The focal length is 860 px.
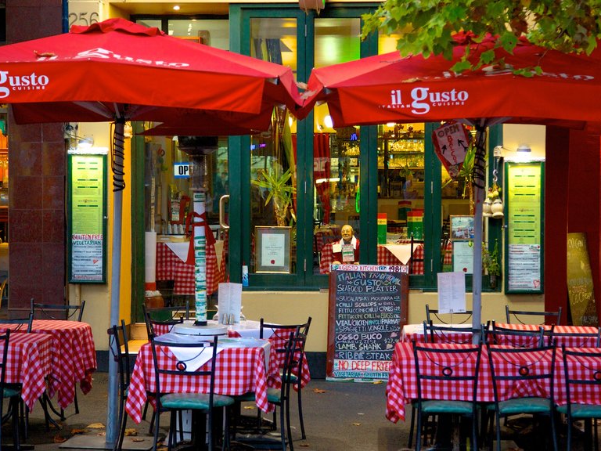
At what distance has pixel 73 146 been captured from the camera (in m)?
10.8

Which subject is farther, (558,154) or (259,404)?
(558,154)

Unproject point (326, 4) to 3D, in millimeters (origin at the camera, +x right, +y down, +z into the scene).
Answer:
(331, -2785, 10831)

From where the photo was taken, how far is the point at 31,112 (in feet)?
26.9

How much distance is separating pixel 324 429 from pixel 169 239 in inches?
167

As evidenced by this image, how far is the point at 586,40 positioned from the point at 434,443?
11.7 feet

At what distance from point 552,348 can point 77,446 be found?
402cm

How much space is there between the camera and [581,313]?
1090 cm

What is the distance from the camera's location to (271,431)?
26.1 ft

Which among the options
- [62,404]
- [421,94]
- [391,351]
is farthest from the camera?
[391,351]

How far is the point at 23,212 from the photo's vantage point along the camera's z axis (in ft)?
35.5

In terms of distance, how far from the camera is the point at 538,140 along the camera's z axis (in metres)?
10.4

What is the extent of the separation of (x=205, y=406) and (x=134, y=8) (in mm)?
6517

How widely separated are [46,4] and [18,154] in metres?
1.90

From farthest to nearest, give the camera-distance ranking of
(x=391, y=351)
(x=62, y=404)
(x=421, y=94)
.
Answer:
(x=391, y=351), (x=62, y=404), (x=421, y=94)

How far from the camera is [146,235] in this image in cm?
1149

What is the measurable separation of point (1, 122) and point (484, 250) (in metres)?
6.36

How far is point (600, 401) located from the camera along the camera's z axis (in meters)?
6.42

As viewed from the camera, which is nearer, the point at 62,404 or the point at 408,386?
the point at 408,386

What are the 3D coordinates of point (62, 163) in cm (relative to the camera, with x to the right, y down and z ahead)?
(-296, -77, 1078)

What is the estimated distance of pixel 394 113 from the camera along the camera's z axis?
6.24 m

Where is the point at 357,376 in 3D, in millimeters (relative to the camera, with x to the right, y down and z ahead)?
(680, 1805, 10293)
